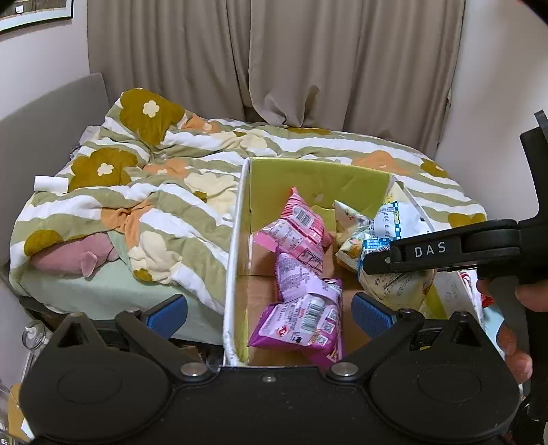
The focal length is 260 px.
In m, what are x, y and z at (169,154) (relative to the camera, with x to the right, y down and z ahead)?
(-0.421, -0.347, 0.967)

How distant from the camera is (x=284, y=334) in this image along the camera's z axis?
0.708 feet

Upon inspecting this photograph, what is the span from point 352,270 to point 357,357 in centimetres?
28.5

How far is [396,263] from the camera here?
146 millimetres

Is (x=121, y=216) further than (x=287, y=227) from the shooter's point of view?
Yes

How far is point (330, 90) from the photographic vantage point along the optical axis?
1.189 meters

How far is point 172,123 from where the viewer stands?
3.186ft

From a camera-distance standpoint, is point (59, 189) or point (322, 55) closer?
point (59, 189)

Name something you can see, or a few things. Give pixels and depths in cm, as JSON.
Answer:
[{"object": "pale green bag", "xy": [349, 233], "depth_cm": 34.5}, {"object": "purple snack bag", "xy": [301, 318], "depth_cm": 22.4}, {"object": "green-lined cardboard box", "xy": [236, 239], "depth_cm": 23.7}, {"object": "flowered quilt", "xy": [154, 191], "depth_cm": 71.0}, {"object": "pink bag", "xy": [298, 229], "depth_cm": 32.6}]

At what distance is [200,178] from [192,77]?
77.1 cm

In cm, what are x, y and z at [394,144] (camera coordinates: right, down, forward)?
(69.7, -52.9, 125.6)

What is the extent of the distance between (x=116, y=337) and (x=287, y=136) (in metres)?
1.174

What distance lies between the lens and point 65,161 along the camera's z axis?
811 millimetres

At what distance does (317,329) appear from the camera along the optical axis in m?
0.225

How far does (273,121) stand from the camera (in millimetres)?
1185

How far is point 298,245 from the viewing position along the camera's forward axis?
1.056 ft

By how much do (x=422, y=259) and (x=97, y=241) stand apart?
2.345ft

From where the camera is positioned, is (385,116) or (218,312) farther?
(385,116)
